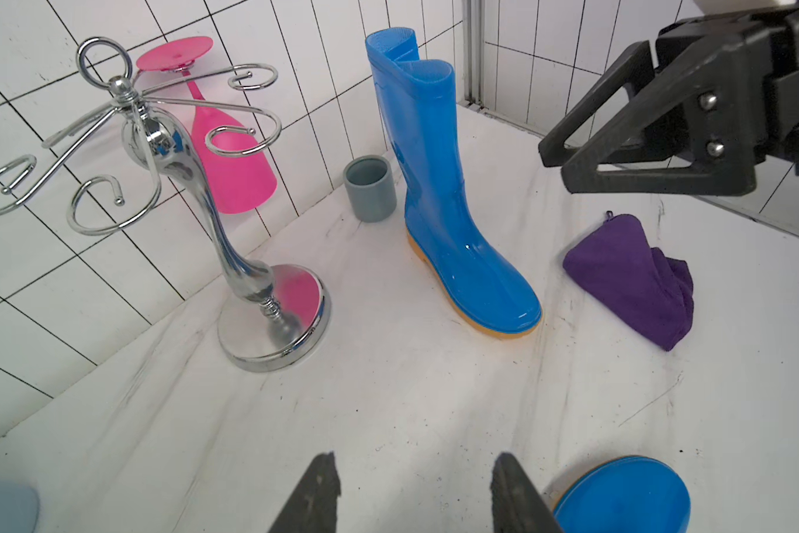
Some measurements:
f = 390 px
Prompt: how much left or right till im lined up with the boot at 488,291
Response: right by 0.106 m

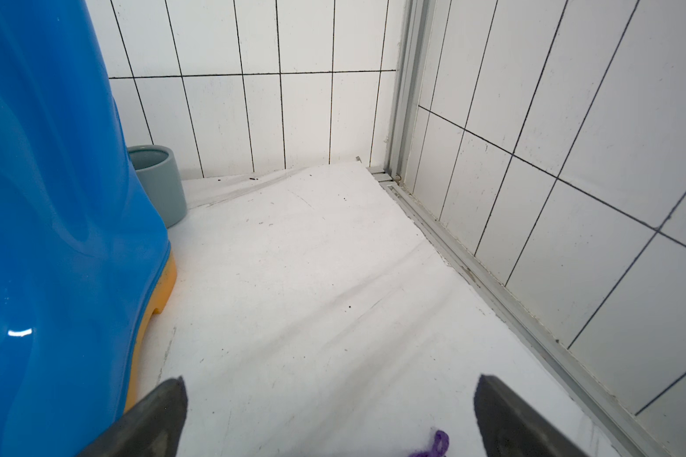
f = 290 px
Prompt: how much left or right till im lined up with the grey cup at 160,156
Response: left by 0.205 m

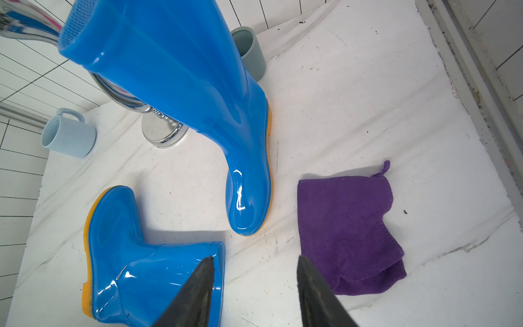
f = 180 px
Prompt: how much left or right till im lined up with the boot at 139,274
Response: left by 0.218 m

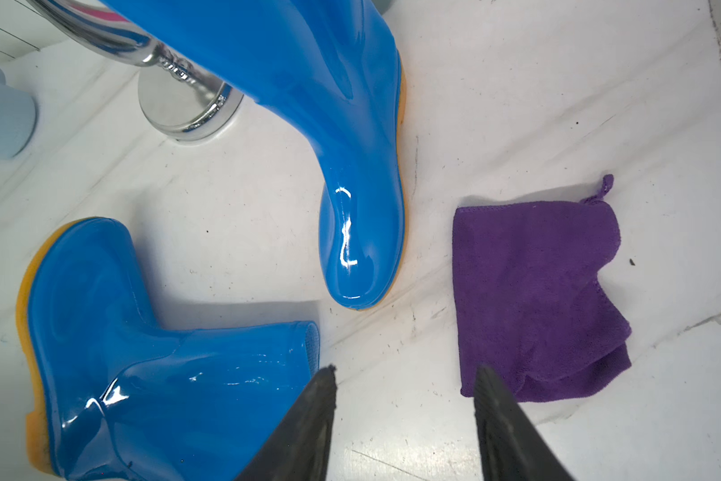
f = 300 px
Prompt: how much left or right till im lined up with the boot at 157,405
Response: left by 0.242 m

